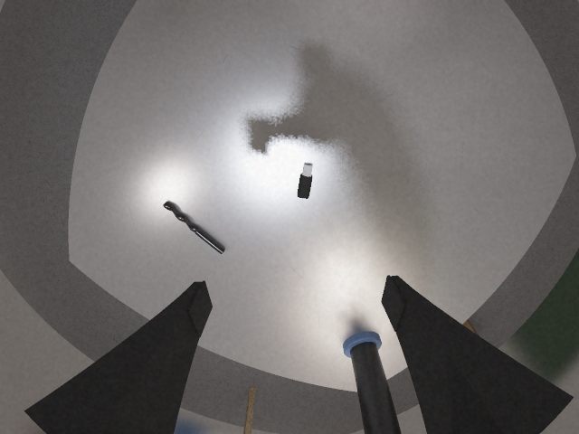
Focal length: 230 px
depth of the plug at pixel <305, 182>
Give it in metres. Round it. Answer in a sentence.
The distance from the camera to the plug at pixel <305, 182> is 0.30 m.

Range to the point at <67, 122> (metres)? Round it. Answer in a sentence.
Along the camera's viewing axis, the point at <67, 122> is 0.95 m out.

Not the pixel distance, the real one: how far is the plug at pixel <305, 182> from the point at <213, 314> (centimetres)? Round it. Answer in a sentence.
The plug at pixel <305, 182> and the point at <213, 314> sit about 32 cm from each other.

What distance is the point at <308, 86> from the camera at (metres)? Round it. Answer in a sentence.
The distance from the camera to the point at <308, 86> is 0.26 m.

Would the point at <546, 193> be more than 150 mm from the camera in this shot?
Yes.

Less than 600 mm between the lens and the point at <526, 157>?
Yes.

